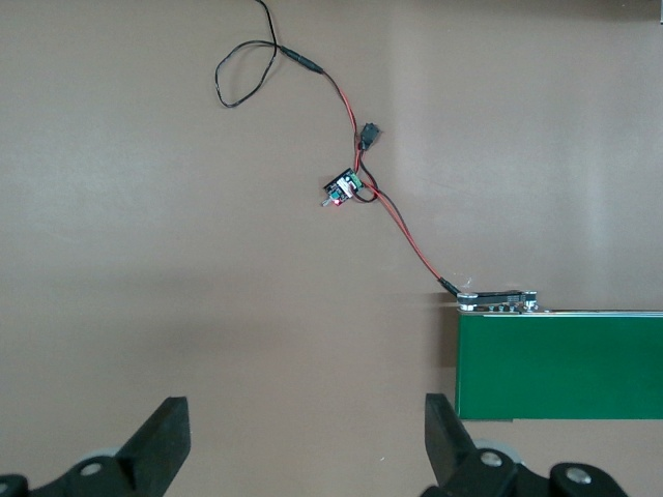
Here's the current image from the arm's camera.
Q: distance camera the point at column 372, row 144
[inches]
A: 23.3 inches.
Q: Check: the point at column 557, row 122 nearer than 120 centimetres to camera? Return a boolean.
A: True
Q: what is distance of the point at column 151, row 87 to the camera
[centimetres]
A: 58.1 centimetres.
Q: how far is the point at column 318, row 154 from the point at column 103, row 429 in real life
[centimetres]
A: 54.3 centimetres.
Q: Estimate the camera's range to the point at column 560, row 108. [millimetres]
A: 591 millimetres.
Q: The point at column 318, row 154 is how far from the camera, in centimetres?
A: 59.3 centimetres.
